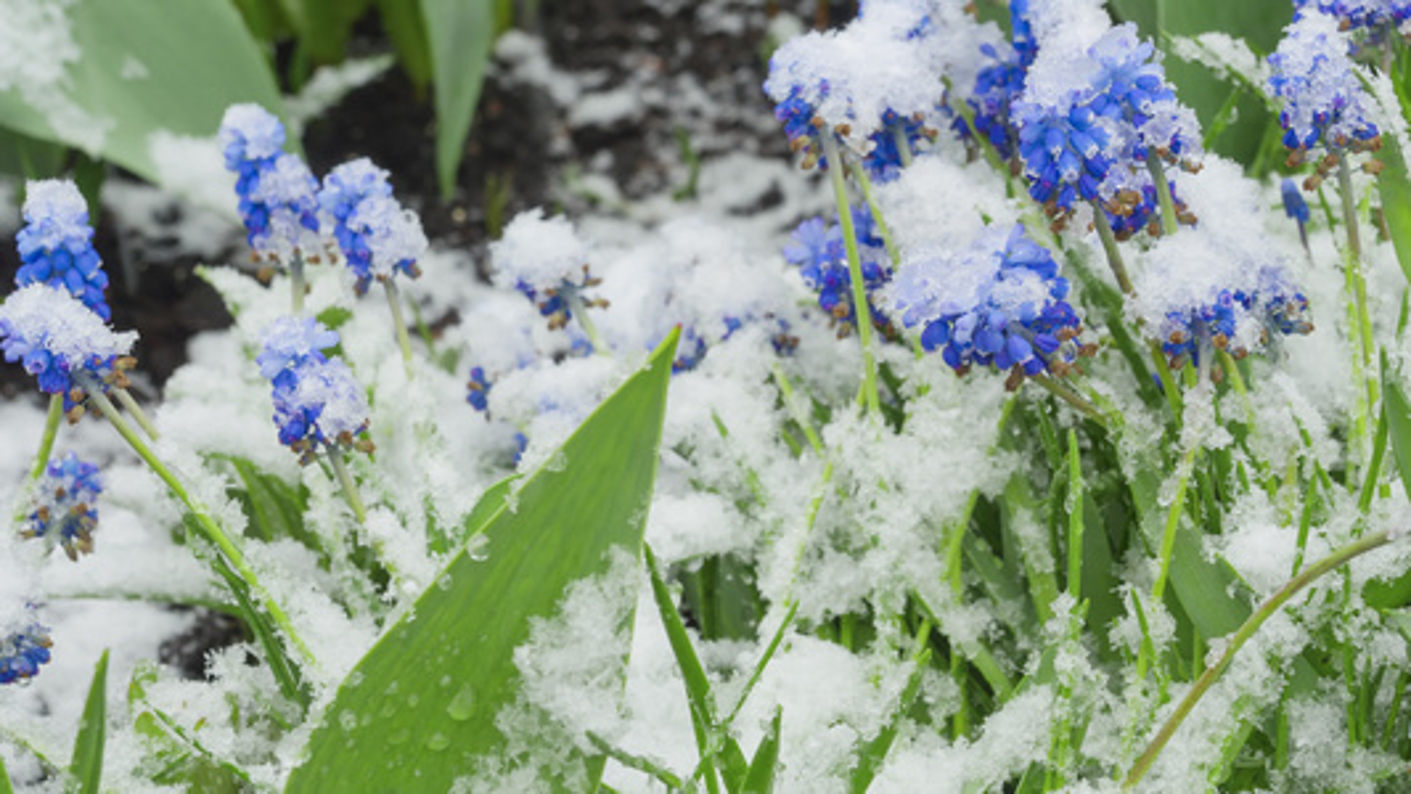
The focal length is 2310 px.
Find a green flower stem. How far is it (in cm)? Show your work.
Pixel: (1359, 300)
Edge pixels: (1346, 154), (1359, 461)
Span in pixels = √((1359 - 1346)² + (461 - 154)²) = 307 px
True span ≈ 6.5 cm
Distance = focal length × true span / span in pixels = 2310 × 6.5 / 307 = 48.9 cm
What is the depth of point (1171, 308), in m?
0.464
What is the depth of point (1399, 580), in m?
0.463
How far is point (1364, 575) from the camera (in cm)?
46.7
